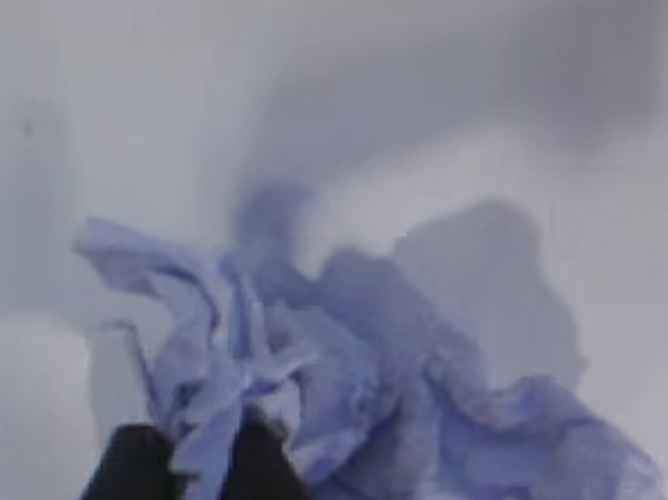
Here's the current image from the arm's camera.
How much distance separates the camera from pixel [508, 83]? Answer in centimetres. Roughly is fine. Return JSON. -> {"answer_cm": 15}
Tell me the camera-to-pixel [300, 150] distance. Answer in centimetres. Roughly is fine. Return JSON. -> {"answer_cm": 15}
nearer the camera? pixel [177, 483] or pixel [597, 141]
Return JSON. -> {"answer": "pixel [177, 483]"}
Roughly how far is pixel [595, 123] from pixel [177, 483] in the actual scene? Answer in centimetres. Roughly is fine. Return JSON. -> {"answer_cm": 8}
